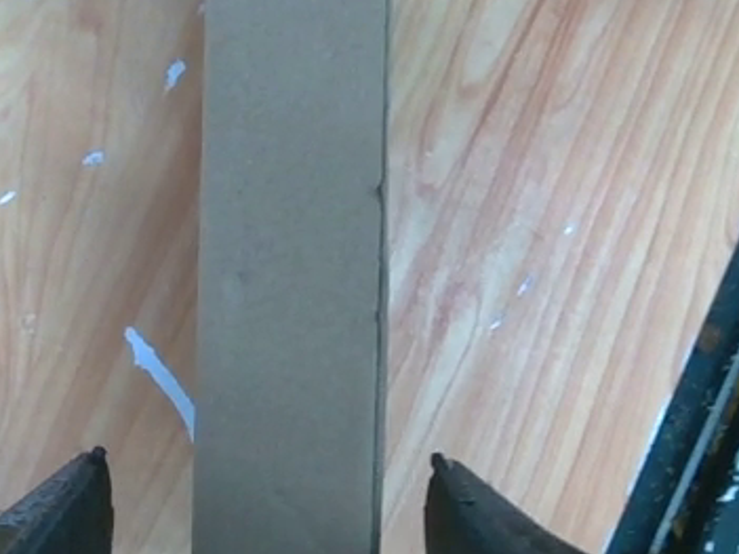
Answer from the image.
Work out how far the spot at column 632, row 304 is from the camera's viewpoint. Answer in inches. Somewhere near 8.8in.
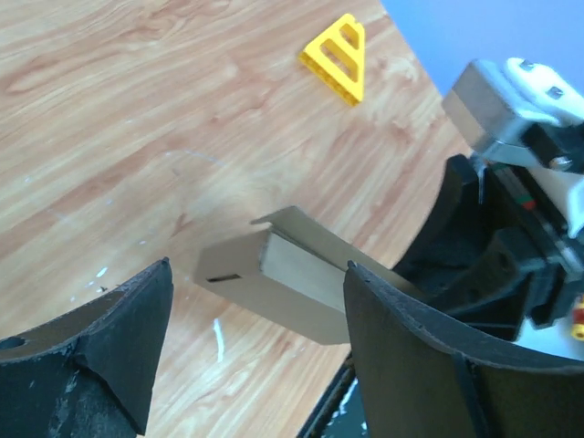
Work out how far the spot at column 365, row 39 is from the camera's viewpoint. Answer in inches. Somewhere near 22.5in.
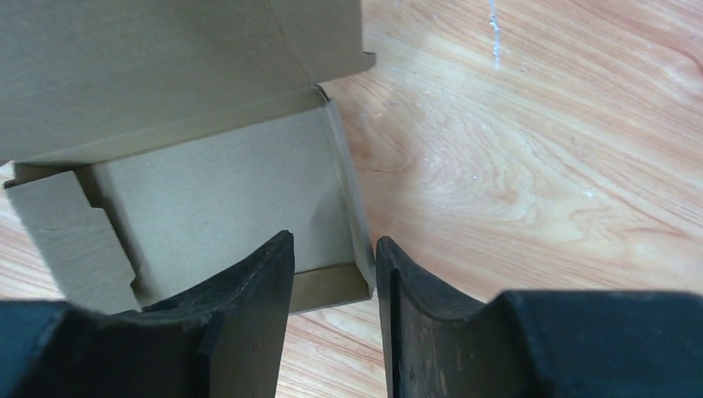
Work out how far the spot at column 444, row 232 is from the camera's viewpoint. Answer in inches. Somewhere near 6.7in.
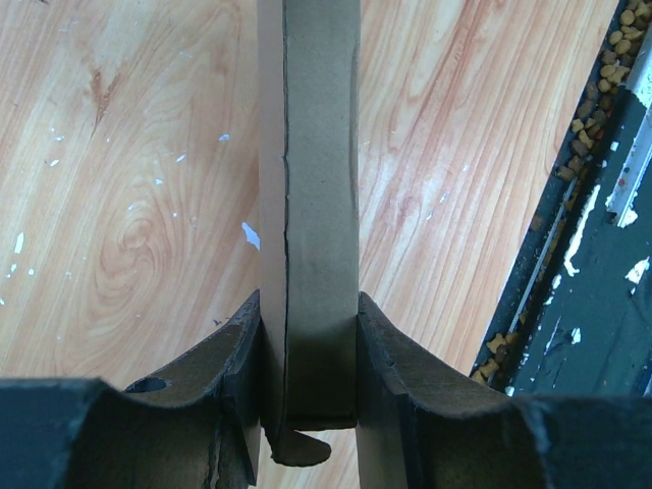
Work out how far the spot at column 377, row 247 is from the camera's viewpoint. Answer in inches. Somewhere near 8.0in.
